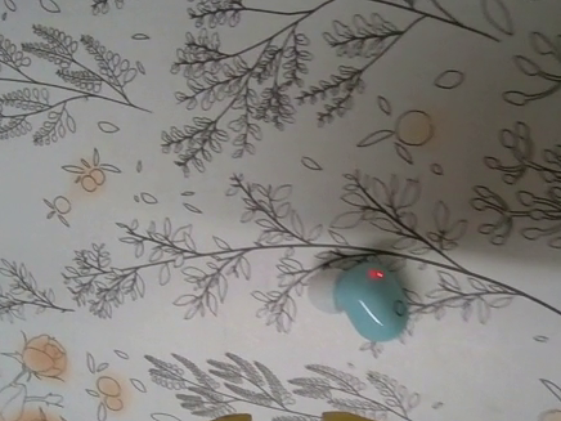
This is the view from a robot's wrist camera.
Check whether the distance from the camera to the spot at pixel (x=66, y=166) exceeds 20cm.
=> no
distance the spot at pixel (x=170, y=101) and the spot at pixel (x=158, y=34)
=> They're about 1.8cm apart.
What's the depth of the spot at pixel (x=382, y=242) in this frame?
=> 13.5cm.
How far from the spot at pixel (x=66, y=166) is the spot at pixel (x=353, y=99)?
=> About 8.9cm.
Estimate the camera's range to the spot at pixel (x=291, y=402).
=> Roughly 15.3cm.
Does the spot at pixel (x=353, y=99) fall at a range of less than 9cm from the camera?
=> no
